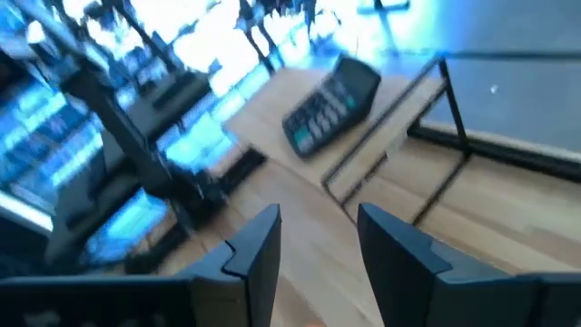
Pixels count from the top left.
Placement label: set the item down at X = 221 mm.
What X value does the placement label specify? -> 221 mm
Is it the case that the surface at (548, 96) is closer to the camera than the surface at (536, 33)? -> Yes.
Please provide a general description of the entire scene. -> Two dark gripper fingers extend into view above a light wooden surface. A dark device with rows of buttons rests near a black wire frame, and black mechanical equipment stands on the left. The image is blurry, with bright bluish areas in the background.
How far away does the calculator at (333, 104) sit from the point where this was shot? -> 0.39 m.
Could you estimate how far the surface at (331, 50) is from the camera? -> 2.97 m.
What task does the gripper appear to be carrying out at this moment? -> Unclear; the gripper appears open and empty.
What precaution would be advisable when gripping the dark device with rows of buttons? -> Grip its sides gently, avoiding the buttons.
